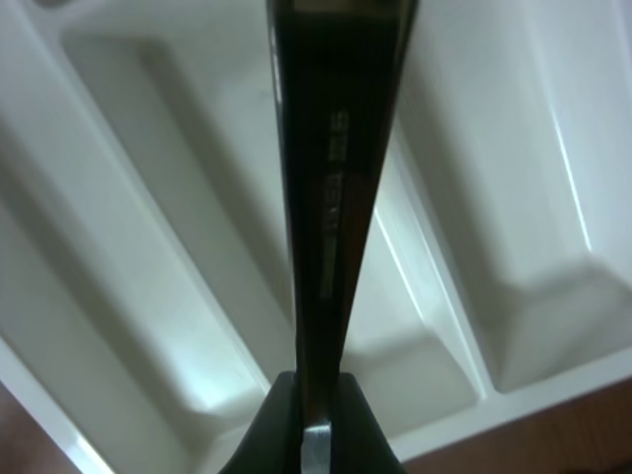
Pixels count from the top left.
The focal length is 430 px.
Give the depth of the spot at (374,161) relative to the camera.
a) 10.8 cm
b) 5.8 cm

b)

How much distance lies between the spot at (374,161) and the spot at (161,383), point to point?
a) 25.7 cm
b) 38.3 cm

a)

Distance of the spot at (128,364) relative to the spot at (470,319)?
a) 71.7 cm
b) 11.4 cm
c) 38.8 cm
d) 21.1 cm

d)

